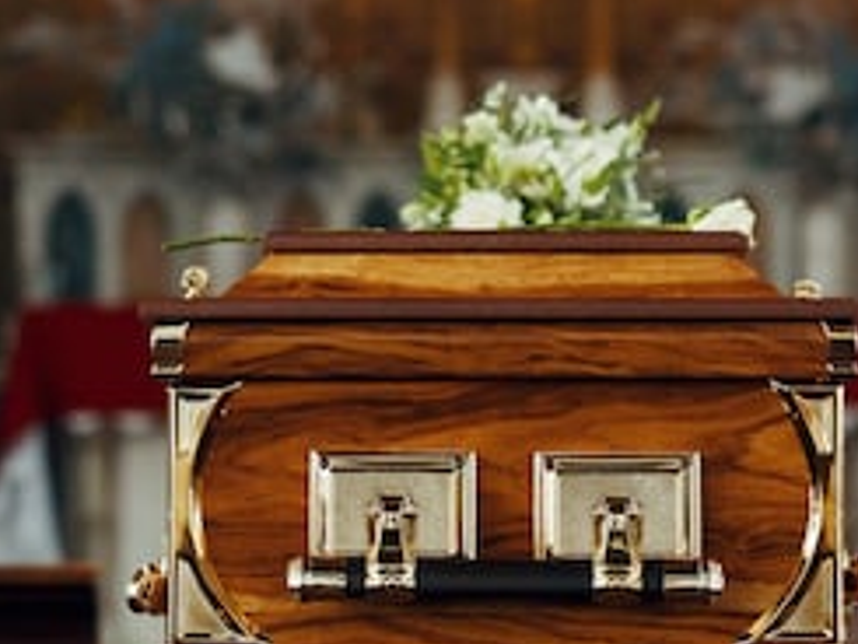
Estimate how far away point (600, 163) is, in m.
4.02
